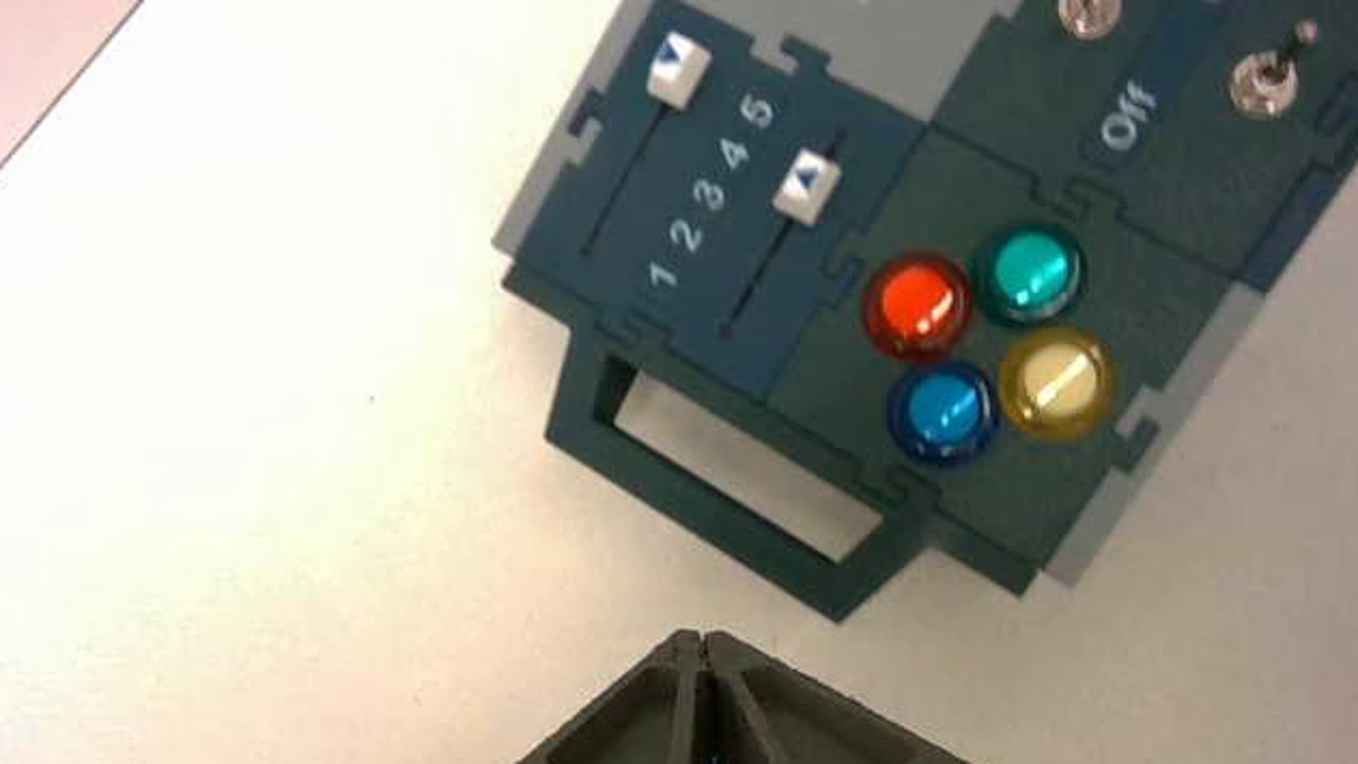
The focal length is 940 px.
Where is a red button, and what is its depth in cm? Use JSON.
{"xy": [915, 306], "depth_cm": 27.9}
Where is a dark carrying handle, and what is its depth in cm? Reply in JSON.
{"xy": [831, 584], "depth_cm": 29.7}
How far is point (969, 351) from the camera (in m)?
0.285
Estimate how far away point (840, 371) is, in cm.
29.4
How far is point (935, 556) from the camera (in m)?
0.369
